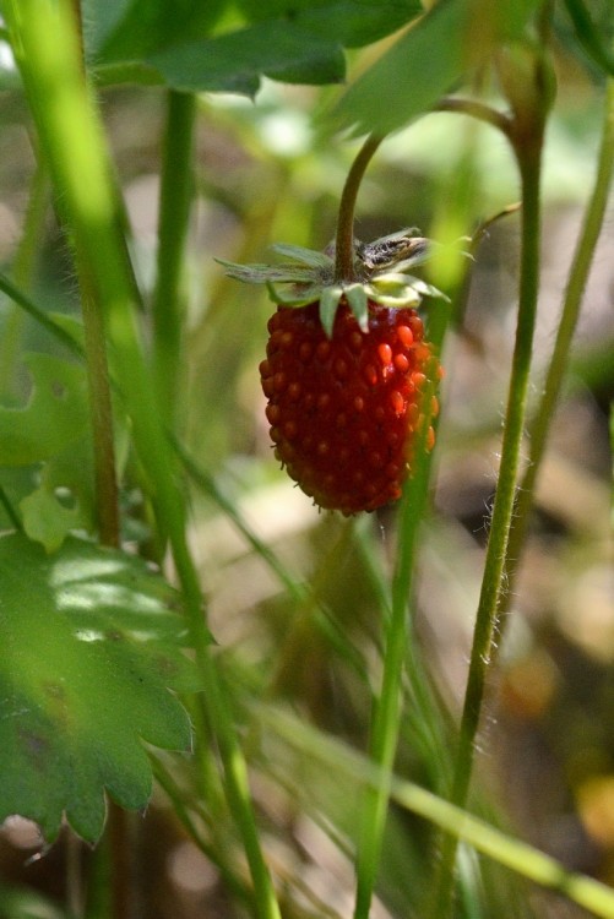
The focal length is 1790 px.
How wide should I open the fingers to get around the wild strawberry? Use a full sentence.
The real-world width of the wild strawberry is close to 1.2 cm.

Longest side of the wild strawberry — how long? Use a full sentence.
In real life, the wild strawberry is about 1.7 cm long.

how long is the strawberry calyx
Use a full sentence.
Judging from the image, the strawberry calyx is about 1.4 cm long.

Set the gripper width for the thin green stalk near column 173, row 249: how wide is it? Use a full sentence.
The thin green stalk near column 173, row 249 is approximately 0.2 cm in width.

